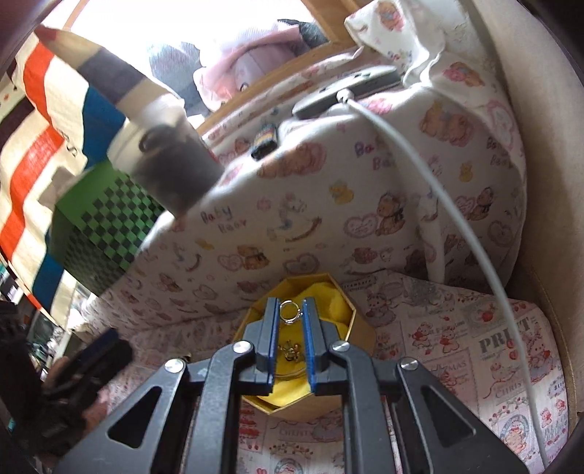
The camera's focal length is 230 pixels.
Query: I want to know how far point [125, 388] is from the camera. (Unit: centimetres) Roughly is fine.
Result: 29 cm
Query: I want to know how far point [306, 66] is from the camera. (Unit: centimetres) Roughly is fine.
Result: 20 cm
Query: I want to know how far point [380, 332] is from the camera. (Unit: centimetres) Roughly is fine.
Result: 17 cm
